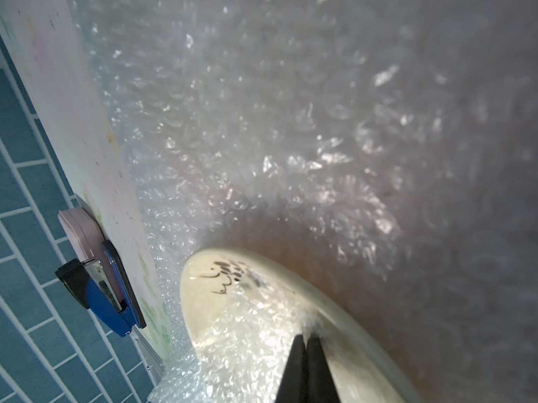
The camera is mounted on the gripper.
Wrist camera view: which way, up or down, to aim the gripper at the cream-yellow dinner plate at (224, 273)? Up.
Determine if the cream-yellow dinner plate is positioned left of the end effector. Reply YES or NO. YES
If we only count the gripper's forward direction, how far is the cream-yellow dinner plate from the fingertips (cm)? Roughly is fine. About 2 centimetres along the axis.
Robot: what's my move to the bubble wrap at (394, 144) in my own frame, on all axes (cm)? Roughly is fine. To get to the bubble wrap at (394, 144): 2 centimetres right, 8 centimetres up and 1 centimetre back.
